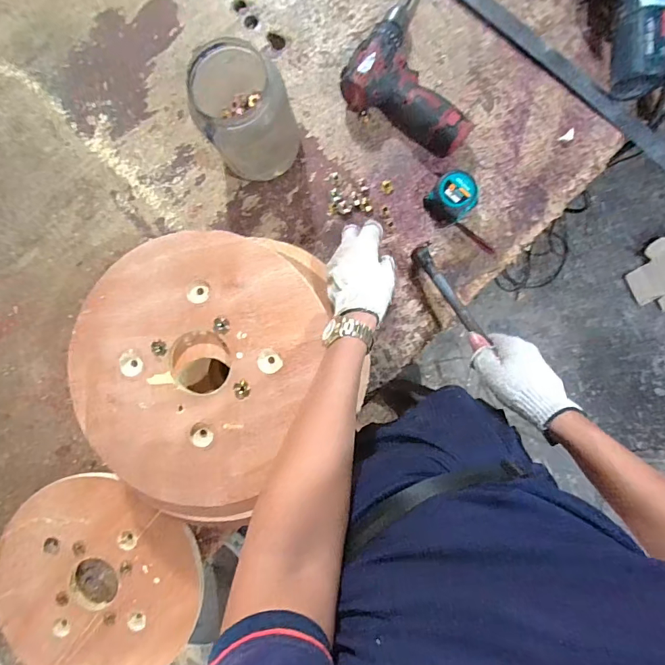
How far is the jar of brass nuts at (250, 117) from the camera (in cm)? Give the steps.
Edge pixels: (217, 38), (266, 181)
Real span ≈ 20.3 cm
Span in pixels = √((266 − 217)² + (181 − 38)²) = 151 px
Focal length ≈ 420 px
Depth = focal length × real span / span in pixels = 420 × 20.3 / 151 = 56.5 cm
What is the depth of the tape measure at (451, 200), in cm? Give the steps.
Edge pixels: (431, 217), (472, 177)
Real span ≈ 8.2 cm
Span in pixels = √((472 − 431)² + (217 − 177)²) = 57 px
Depth = focal length × real span / span in pixels = 420 × 8.2 / 57 = 60.4 cm
